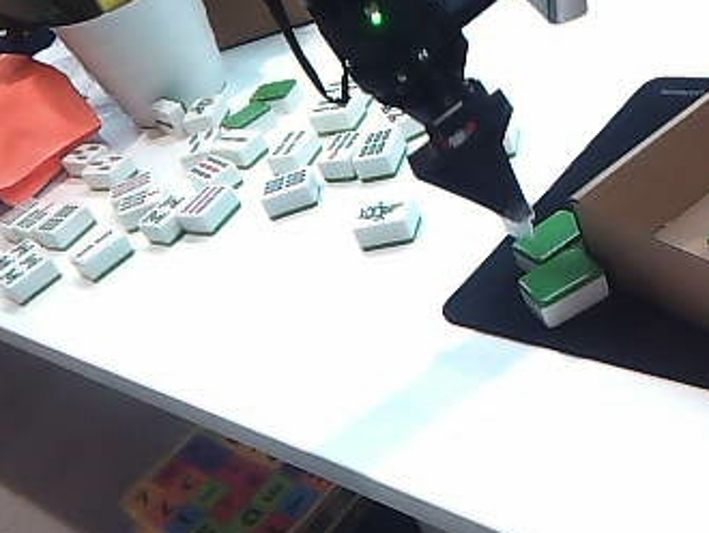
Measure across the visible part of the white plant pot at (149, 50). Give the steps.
Actual span ≈ 13.7 cm
Edges: (96, 81), (209, 22)
Span in pixels = √((209 - 96)² + (81 - 22)²) = 127 px
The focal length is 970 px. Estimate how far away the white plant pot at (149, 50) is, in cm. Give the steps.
Depth = focal length · actual span / span in pixels = 970 · 13.7 / 127 = 104.6 cm
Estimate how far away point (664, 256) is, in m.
0.52
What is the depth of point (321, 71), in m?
1.04
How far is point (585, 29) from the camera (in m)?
0.88
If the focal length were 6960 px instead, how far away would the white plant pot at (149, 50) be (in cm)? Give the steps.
Depth = focal length · actual span / span in pixels = 6960 · 13.7 / 127 = 750.8 cm
